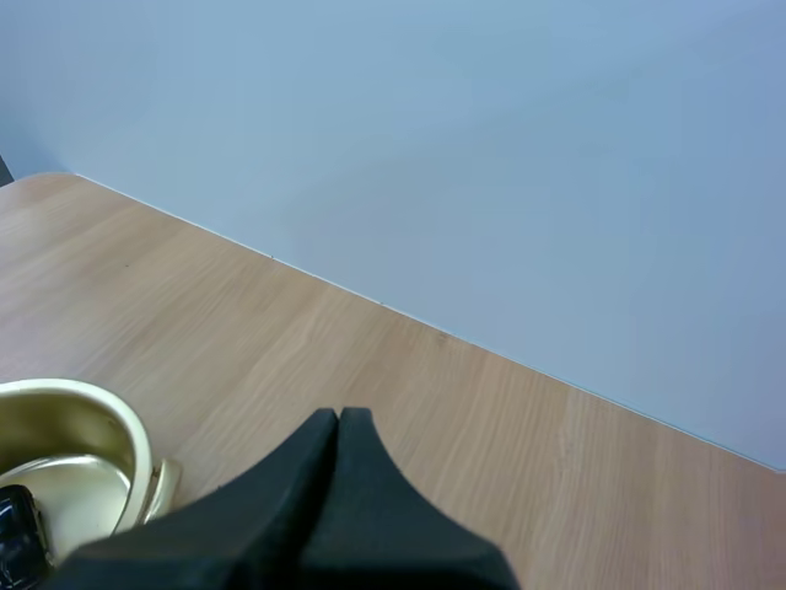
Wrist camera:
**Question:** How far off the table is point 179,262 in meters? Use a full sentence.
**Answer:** Measured up from the table, point 179,262 is at 0.000 m.

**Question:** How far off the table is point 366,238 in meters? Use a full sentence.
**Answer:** Relative to the table, the height of point 366,238 is 0.077 m.

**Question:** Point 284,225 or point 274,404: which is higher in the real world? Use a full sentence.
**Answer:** The one that's higher is point 284,225.

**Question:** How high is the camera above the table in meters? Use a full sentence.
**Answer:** The lens's height over the table is 0.355 m.

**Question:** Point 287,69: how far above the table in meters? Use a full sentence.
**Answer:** Point 287,69 is 0.210 m above the table.

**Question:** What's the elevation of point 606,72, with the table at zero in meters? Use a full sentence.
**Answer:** Relative to the table, the height of point 606,72 is 0.268 m.

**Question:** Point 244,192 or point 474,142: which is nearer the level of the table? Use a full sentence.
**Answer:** The one that's lower is point 244,192.

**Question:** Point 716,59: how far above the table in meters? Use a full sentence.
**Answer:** Point 716,59 is 0.288 m above the table.

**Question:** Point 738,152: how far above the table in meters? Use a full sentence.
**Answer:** Relative to the table, the height of point 738,152 is 0.246 m.

